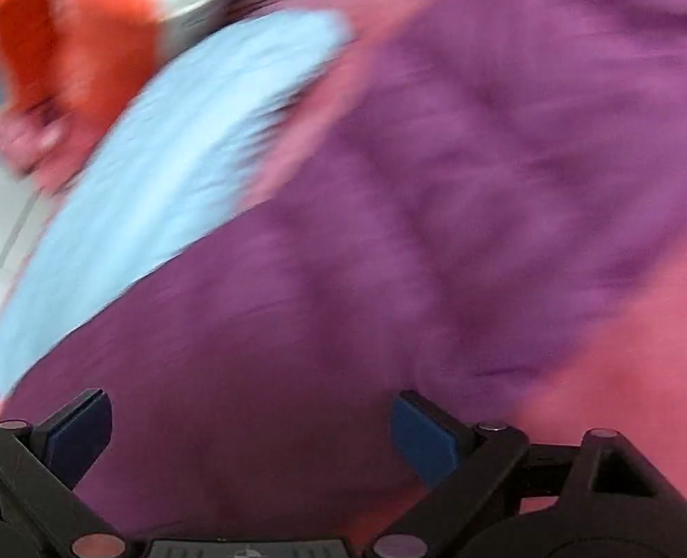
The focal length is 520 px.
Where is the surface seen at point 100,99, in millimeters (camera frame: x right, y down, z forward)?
(-299, -230, 567)

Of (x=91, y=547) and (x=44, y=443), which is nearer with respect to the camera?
(x=91, y=547)

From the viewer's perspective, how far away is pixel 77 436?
10.3 cm

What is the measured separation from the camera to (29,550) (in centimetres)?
4.9

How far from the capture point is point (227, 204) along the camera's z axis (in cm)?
28.6

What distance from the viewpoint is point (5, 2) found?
1.205ft

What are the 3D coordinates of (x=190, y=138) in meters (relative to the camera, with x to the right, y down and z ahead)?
(-0.098, -0.093, 0.318)

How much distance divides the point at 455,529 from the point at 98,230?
33.7cm

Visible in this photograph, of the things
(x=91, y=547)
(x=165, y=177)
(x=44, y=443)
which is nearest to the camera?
(x=91, y=547)

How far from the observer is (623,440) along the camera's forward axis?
0.086 m

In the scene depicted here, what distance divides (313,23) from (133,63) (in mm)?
231

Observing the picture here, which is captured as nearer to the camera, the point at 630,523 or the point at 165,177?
the point at 630,523

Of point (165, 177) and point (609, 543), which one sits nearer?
point (609, 543)

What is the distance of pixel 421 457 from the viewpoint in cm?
11.4

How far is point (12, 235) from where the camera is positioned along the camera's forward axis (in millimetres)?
1952

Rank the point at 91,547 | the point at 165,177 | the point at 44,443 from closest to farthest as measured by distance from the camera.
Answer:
the point at 91,547 → the point at 44,443 → the point at 165,177

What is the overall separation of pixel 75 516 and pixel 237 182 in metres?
0.249

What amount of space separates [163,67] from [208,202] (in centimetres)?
26.3

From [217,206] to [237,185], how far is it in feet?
0.058

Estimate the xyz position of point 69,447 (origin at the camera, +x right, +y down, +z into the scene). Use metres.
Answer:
(-0.060, 0.037, 0.098)

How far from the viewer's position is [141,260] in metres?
0.286

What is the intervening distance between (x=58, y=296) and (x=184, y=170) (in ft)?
0.441

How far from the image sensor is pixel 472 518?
0.068 meters
